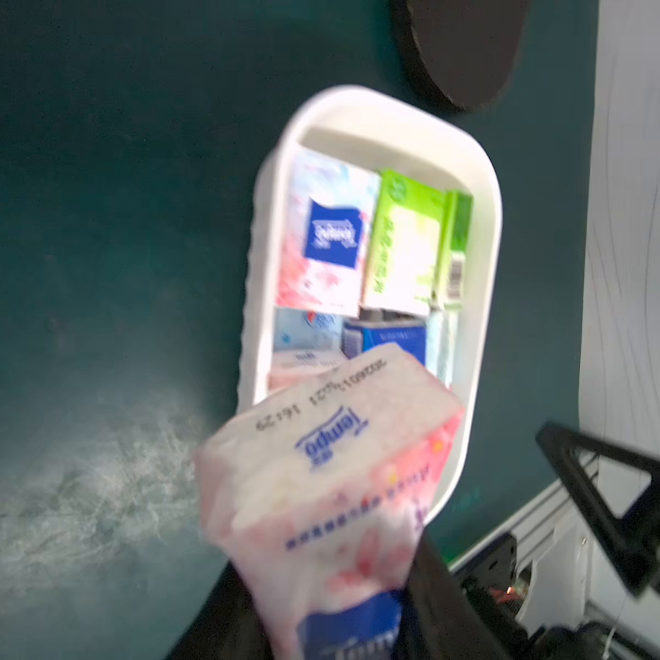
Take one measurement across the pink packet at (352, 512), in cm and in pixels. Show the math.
Real span ~ 4.0 cm
Edges: (241, 576), (446, 460)
Span in the image = sqrt((446 - 241)**2 + (576 - 460)**2) = 236 px
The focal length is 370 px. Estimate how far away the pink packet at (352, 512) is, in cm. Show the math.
Distance from the camera = focal length * real span / span in the image = 370 * 4.0 / 236 = 6.3 cm
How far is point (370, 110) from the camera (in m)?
0.181
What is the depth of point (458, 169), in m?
0.224
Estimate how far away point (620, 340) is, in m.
0.464
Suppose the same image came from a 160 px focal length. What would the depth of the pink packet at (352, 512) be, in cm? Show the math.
Distance from the camera = focal length * real span / span in the image = 160 * 4.0 / 236 = 2.7 cm
